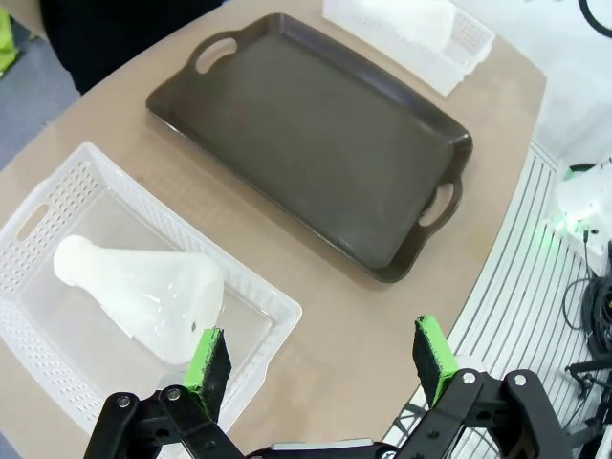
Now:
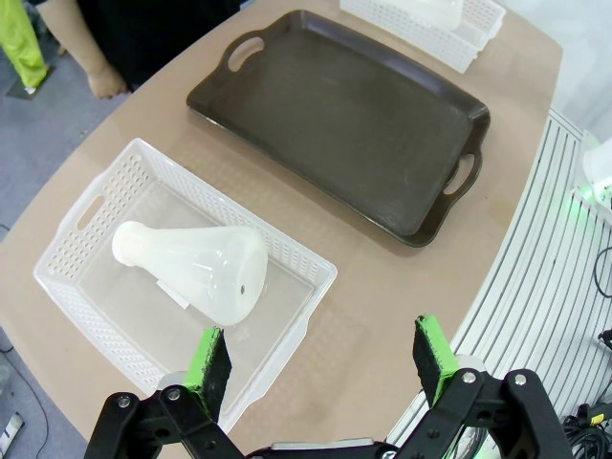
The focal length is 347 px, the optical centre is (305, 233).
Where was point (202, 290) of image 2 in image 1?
[148, 325]
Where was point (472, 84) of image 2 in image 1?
[456, 108]
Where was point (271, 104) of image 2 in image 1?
[238, 113]
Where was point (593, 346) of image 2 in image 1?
[559, 378]
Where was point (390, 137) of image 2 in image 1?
[365, 159]
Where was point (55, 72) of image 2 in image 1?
[25, 57]
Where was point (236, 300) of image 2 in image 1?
[186, 338]
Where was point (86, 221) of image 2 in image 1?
[30, 229]
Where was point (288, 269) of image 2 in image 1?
[246, 300]
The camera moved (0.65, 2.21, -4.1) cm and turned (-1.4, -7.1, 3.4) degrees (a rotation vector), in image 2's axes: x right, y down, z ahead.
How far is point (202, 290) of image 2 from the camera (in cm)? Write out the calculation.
Match in image 1: (148, 325)
Lens distortion: too large to triangulate
Estimated depth ≈ 31.7 cm
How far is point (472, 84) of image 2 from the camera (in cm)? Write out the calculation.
Match in image 1: (456, 108)
Lens distortion: too large to triangulate
Estimated depth ≈ 52.3 cm
